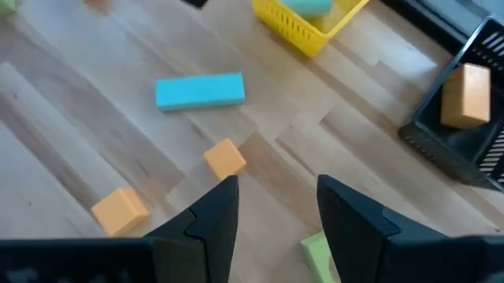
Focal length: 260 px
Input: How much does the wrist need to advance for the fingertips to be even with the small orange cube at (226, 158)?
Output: about 11.6 cm
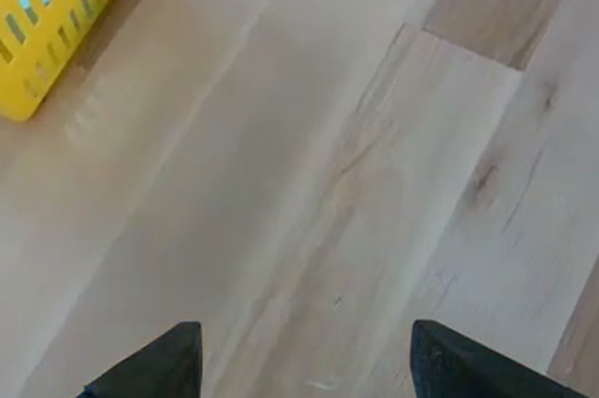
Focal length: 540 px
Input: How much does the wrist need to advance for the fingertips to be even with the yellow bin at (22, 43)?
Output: about 7.6 cm
